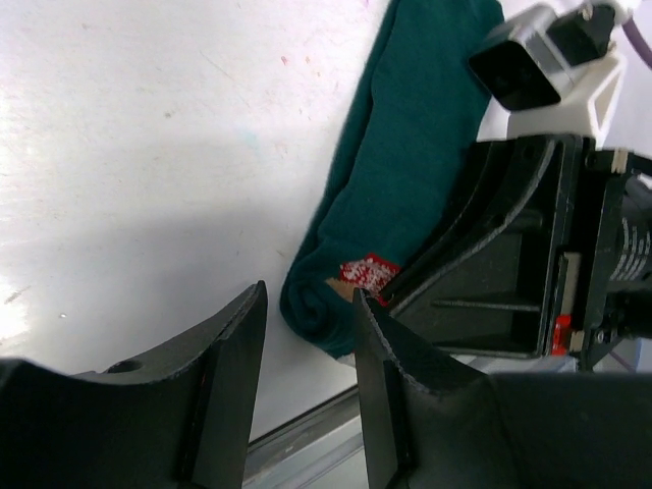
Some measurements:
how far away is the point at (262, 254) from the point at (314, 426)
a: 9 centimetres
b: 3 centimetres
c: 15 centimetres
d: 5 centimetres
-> a
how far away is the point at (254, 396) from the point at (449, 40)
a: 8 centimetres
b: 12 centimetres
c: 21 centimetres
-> c
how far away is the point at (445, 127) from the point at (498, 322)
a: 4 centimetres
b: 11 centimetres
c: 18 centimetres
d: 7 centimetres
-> b
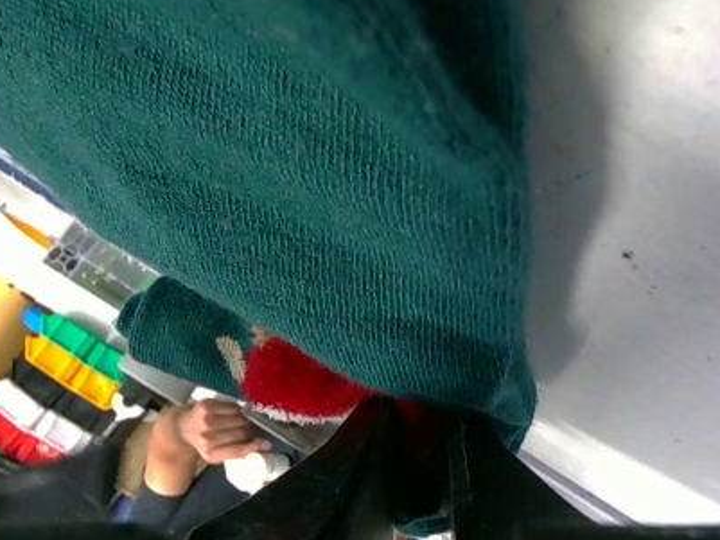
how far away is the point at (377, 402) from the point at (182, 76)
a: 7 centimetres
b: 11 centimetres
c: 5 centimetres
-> a
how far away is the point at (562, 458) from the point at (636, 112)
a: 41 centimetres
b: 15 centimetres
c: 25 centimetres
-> b
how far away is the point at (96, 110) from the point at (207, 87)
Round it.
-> 2 centimetres
